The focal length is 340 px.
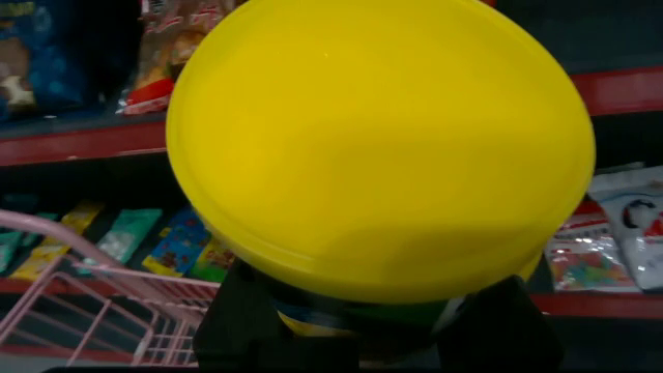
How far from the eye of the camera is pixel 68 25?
0.528m

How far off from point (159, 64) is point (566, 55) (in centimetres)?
49.7

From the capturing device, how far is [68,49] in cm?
52.6

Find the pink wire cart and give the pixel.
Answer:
(93, 300)

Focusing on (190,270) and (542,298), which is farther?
(190,270)

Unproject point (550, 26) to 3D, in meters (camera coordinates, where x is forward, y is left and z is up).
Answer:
(0.408, -0.263, 0.202)

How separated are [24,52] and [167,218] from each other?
0.518 meters

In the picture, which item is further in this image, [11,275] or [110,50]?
[11,275]

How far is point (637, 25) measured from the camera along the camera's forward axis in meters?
0.374

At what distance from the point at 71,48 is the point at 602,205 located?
96.4cm

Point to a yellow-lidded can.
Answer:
(383, 145)

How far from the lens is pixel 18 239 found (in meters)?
0.931

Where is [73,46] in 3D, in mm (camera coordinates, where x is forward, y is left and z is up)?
(535, 419, 235)

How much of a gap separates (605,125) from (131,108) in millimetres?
869

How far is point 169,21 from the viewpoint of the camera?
474 millimetres

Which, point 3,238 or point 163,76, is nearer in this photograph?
point 163,76

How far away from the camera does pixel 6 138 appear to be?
51.9 centimetres

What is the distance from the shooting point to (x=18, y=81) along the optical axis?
0.518 meters

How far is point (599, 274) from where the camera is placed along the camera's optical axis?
57.6cm
